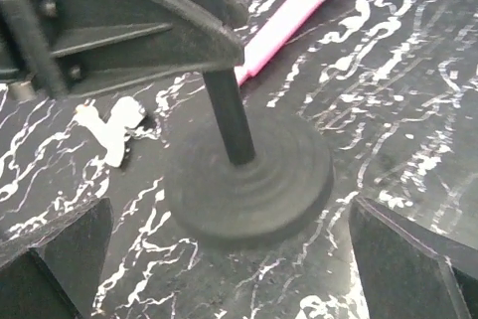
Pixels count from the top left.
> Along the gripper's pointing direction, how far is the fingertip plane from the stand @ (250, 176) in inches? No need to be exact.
The stand @ (250, 176) is 3 in ahead.
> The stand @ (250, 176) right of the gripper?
yes
